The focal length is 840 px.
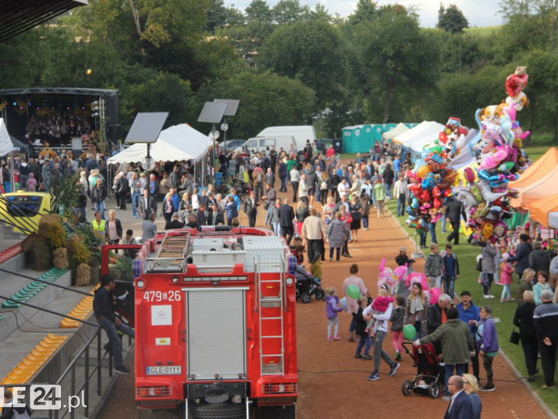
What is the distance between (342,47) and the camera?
79531 mm

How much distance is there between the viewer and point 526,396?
13386 millimetres

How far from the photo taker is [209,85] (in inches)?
2441

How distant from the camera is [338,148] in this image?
64430 millimetres

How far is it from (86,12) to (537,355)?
56.0 meters

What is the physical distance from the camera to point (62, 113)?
47.2 m

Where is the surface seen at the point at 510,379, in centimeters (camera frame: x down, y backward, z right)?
(291, -1432, 397)

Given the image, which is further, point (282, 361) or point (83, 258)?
point (83, 258)

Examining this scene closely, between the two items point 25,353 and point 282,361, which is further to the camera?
point 25,353

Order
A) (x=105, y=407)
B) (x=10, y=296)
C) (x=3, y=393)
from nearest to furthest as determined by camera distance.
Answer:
(x=3, y=393) < (x=105, y=407) < (x=10, y=296)

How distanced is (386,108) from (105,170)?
135ft

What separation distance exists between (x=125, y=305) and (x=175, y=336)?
11.8ft

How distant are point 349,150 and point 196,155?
3246 cm

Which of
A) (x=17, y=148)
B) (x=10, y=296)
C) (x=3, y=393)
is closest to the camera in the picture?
(x=3, y=393)

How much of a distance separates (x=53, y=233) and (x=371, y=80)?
5745cm

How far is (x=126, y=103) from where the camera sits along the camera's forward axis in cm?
5390

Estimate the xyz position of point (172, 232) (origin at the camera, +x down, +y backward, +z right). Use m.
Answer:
(0.38, -13.86, -1.76)

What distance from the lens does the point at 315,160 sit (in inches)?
1557

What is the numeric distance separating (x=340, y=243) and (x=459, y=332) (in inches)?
460

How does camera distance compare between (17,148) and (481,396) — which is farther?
(17,148)

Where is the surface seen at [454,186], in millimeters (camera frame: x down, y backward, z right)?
(-665, -24056, 5066)

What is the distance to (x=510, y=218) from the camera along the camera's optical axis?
22799 mm

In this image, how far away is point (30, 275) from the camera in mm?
18049
